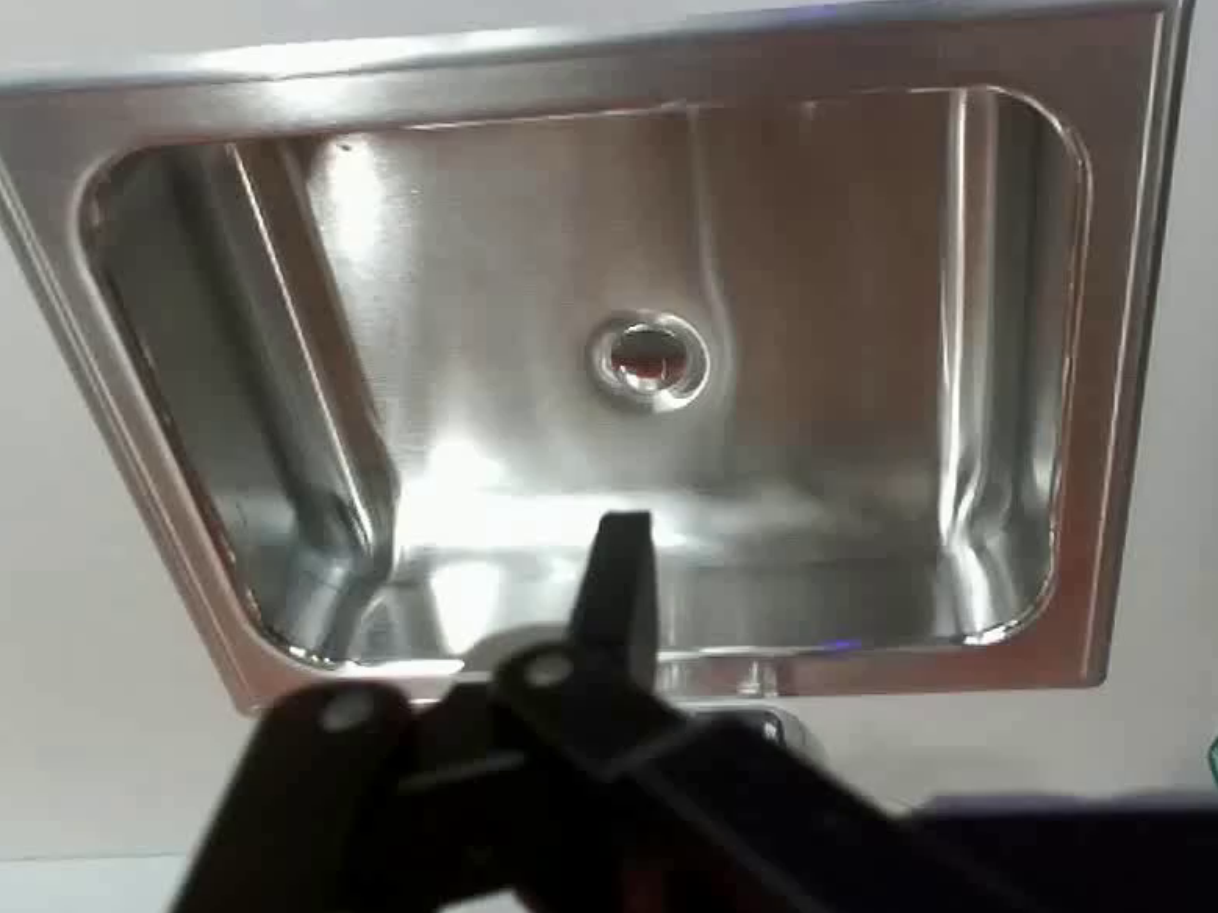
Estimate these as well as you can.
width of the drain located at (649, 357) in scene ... 0.07 m.
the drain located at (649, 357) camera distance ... 0.64 m.
